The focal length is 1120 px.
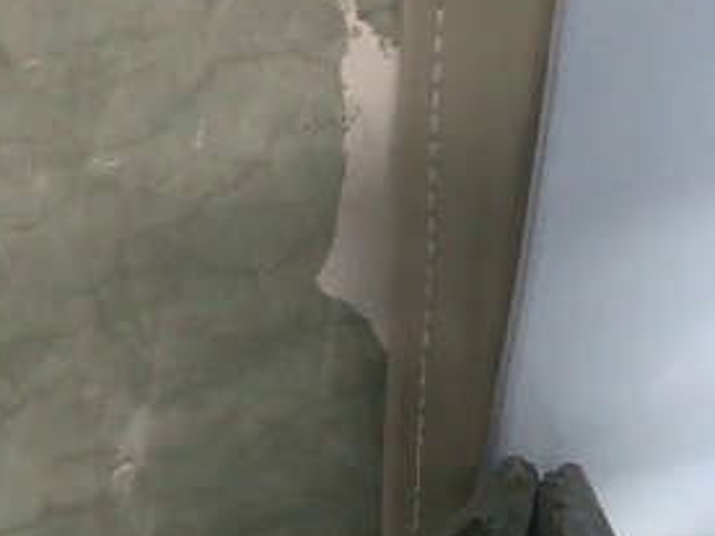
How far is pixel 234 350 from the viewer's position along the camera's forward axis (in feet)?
0.450

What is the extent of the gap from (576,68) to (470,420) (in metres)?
0.048

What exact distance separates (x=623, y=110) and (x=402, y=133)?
0.095ft

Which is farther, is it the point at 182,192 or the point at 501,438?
the point at 501,438

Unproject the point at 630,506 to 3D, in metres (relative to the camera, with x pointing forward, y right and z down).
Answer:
(0.159, 0.040, 0.035)

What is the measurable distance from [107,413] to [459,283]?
4.4cm

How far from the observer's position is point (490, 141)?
0.139m

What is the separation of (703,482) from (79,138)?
0.100 m

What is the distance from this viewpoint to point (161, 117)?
0.127 metres

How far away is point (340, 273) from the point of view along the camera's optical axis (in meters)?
0.138

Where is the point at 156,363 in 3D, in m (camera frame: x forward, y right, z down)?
(0.134, -0.022, 0.011)

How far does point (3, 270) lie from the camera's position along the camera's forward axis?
127 millimetres

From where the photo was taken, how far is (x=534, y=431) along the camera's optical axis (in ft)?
0.494

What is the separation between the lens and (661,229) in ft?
0.483

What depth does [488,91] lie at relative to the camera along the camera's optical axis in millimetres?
137

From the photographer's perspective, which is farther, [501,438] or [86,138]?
[501,438]

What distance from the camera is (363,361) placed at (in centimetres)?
14.3

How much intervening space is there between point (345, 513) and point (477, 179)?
47 millimetres

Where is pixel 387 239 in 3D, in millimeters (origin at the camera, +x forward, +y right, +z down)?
(139, 4, -3)

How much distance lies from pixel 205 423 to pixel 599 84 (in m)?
0.064
